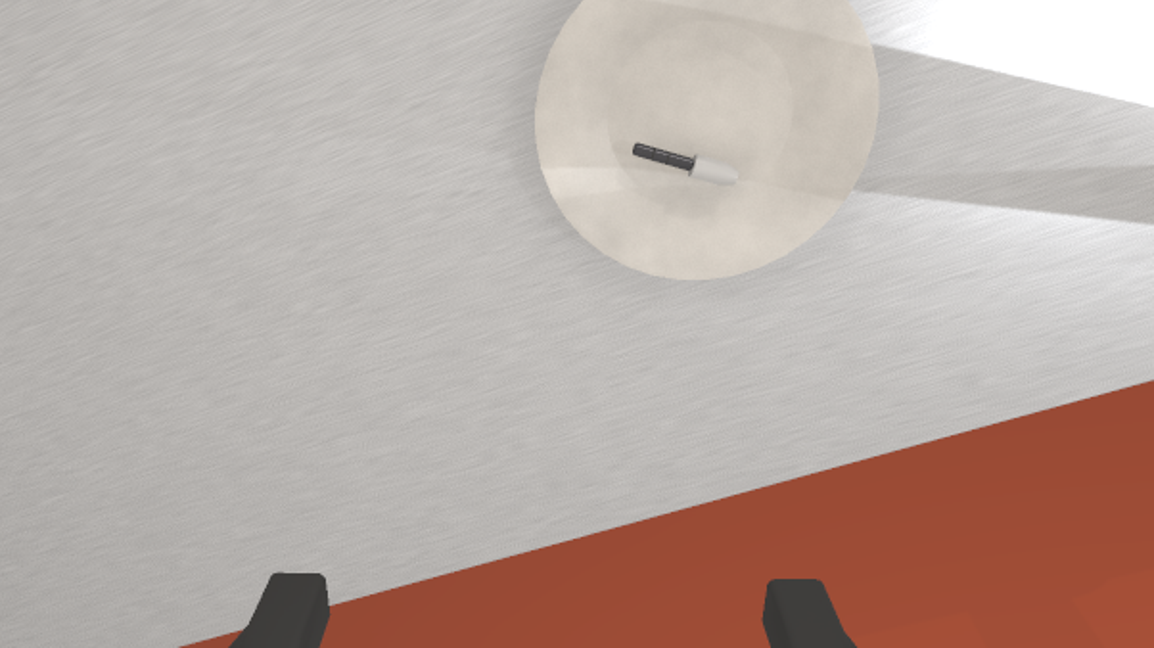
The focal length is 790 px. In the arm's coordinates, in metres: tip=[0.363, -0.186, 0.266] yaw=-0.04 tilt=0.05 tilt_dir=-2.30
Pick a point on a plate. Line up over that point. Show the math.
Plate: at (712, 92)
Where the gripper would land: (569, 170)
Offset right in the picture: about 0.067 m
Offset up in the picture: about 0.036 m
Picture right, in the arm's axes = (cos(yaw), sin(yaw)) = (cos(-0.04), sin(-0.04)) = (0.999, -0.040)
Picture up, in the arm's axes = (-sin(yaw), cos(yaw)) = (0.040, 0.999)
Move = offset right * picture right + offset up * picture up = 0.067 * (0.999, -0.040) + 0.036 * (0.040, 0.999) = (0.068, 0.033) m
Target = tip + move = (0.363, -0.186) + (0.068, 0.033) = (0.431, -0.153) m
Length of the move = sqrt(0.068^2 + 0.033^2) = 0.076 m
Lined up to begin with (within 0.02 m)? 0.076 >= 0.02, so no
